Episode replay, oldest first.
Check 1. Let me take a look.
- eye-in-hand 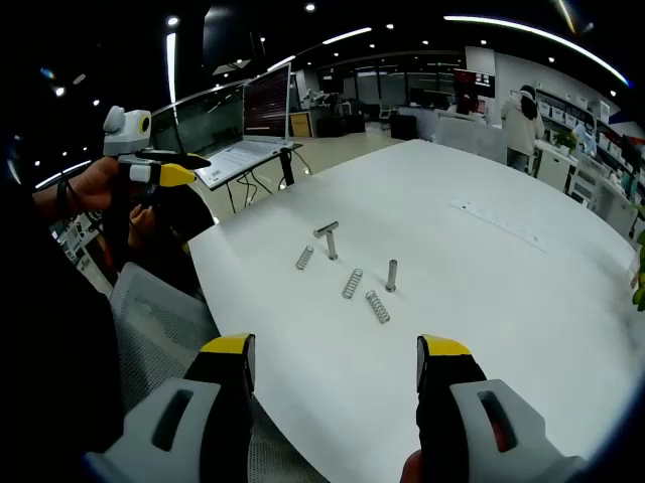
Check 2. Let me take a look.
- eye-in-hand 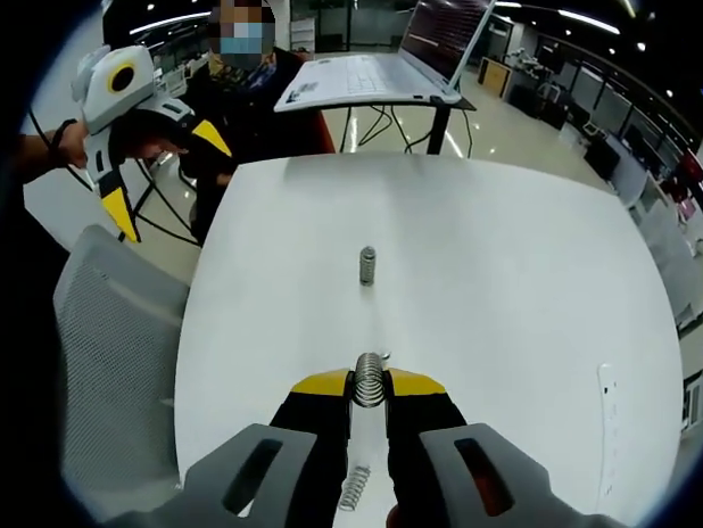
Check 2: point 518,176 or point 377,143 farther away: Point 377,143.
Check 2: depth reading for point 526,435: 161 millimetres.
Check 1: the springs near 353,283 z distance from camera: 336 millimetres.
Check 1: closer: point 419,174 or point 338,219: Point 338,219.
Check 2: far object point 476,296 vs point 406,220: Point 406,220.
